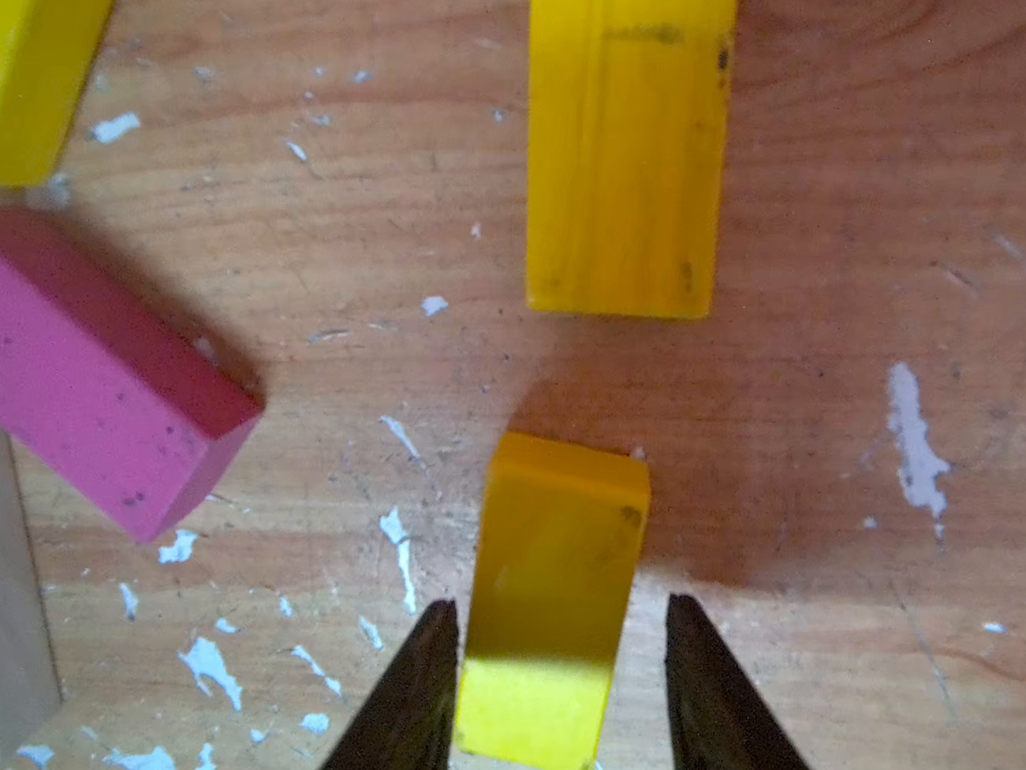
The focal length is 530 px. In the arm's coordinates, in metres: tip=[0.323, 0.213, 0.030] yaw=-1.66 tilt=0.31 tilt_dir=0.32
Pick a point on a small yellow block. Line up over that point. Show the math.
Small yellow block: at (562, 521)
Spot straight below the gripper: (568, 627)
Offset right in the image ≈ -0.002 m
Offset up in the image ≈ 0.019 m
Image right, in the arm's axes = (cos(yaw), sin(yaw)) = (cos(-1.66), sin(-1.66)) = (-0.089, -0.996)
Image up, in the arm's axes = (-sin(yaw), cos(yaw)) = (0.996, -0.089)
Move = offset right × image right + offset up × image up = -0.002 × (-0.089, -0.996) + 0.019 × (0.996, -0.089) = (0.019, 0.000) m
Goal = tip + move = (0.323, 0.213) + (0.019, 0.000) = (0.342, 0.213) m
Length of the move = √(0.019² + 0.000²) = 0.019 m
Already lined up (within 0.02 m)? 0.019 < 0.02, so yes
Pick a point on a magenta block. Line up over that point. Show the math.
Magenta block: at (69, 371)
Spot straight below the gripper: (568, 627)
Offset right in the image ≈ -0.092 m
Offset up in the image ≈ 0.041 m
Image right, in the arm's axes = (cos(yaw), sin(yaw)) = (cos(-1.66), sin(-1.66)) = (-0.089, -0.996)
Image up, in the arm's axes = (-sin(yaw), cos(yaw)) = (0.996, -0.089)
Move = offset right × image right + offset up × image up = -0.092 × (-0.089, -0.996) + 0.041 × (0.996, -0.089) = (0.049, 0.088) m
Goal = tip + move = (0.323, 0.213) + (0.049, 0.088) = (0.372, 0.301) m
Length of the move = √(0.049² + 0.088²) = 0.101 m
Already lined up (within 0.02 m)? 0.101 ≥ 0.02, so no
